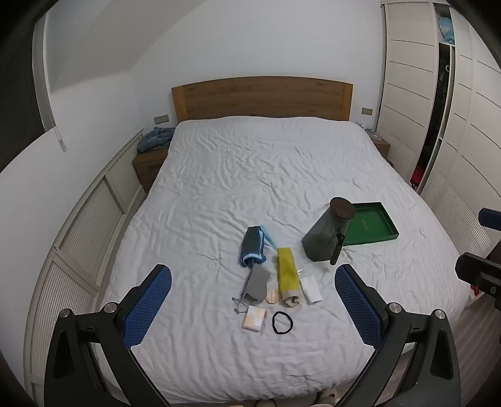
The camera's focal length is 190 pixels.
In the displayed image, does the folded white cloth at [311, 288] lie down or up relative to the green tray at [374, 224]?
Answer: down
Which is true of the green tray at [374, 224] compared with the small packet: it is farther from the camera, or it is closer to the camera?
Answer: farther
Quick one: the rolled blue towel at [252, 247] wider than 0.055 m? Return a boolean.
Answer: true
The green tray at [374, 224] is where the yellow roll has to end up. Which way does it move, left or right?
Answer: right
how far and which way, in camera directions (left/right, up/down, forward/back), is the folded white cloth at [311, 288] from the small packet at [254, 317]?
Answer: 0.192 m to the right; 0.057 m up; 0.072 m forward
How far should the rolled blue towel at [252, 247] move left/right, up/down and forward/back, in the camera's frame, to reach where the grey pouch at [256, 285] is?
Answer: 0.013 m to the right; 0.103 m down; 0.094 m back
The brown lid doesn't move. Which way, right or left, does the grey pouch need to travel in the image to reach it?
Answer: right
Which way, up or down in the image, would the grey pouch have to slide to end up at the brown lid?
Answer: up
